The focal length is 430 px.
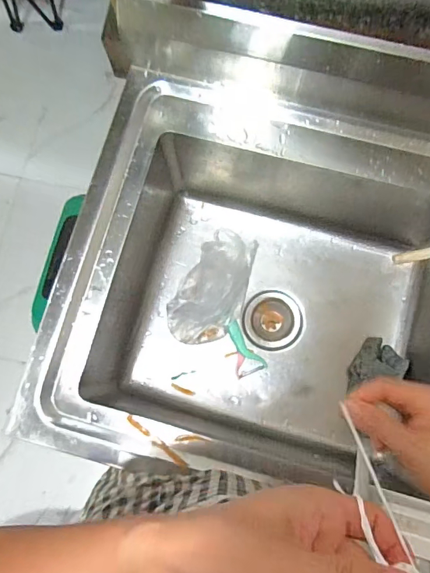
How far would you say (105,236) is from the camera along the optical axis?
620 mm

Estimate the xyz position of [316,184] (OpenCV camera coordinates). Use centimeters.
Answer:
(16.3, -16.4, 68.1)

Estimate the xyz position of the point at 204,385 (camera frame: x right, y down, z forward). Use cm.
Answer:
(-2.1, 19.1, 82.3)

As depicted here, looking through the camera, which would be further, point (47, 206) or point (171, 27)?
point (47, 206)

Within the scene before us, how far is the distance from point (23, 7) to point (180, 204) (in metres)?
1.162

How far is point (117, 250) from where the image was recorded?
0.612 m

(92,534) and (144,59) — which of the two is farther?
(144,59)

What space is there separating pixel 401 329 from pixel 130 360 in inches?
20.54

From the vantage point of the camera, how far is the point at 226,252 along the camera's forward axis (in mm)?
807

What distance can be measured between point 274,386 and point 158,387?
0.730 feet

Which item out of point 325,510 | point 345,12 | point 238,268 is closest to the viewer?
point 325,510

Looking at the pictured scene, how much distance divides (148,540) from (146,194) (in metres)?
0.518

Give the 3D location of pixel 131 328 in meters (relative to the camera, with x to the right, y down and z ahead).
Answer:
(-0.157, 0.079, 0.804)

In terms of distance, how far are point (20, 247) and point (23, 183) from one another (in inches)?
8.85

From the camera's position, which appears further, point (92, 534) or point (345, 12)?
point (345, 12)

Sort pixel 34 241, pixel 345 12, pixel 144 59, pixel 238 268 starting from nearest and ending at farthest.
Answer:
pixel 345 12, pixel 144 59, pixel 238 268, pixel 34 241

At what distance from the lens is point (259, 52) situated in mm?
580

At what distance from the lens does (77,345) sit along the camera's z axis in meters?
0.595

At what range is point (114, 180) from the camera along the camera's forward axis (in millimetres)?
626

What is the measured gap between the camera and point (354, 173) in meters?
0.616

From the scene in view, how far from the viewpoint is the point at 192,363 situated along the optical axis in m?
0.829

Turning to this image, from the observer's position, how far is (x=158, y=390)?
2.686 ft

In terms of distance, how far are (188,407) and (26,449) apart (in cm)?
82.7
